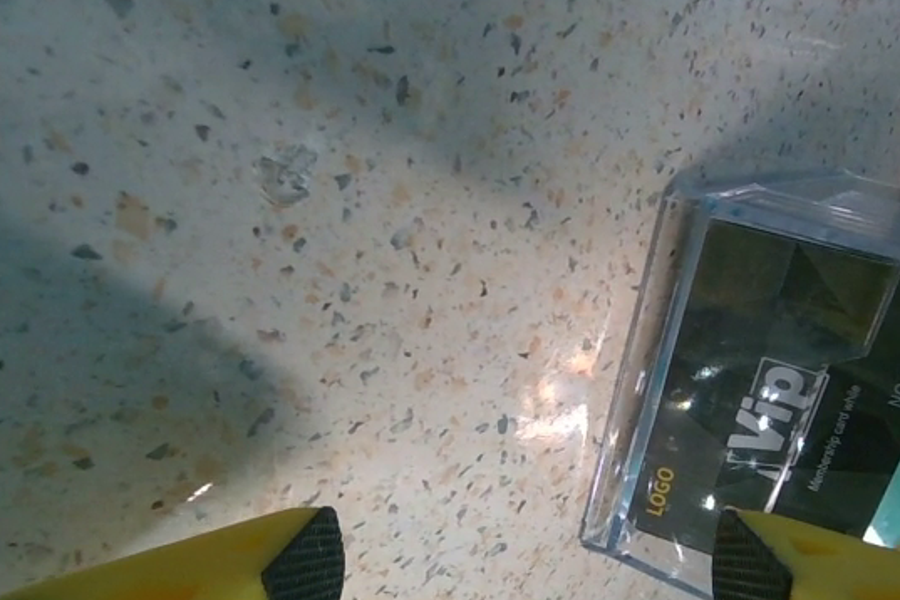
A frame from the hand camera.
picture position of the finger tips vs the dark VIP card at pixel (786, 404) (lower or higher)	lower
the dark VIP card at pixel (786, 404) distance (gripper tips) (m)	0.082
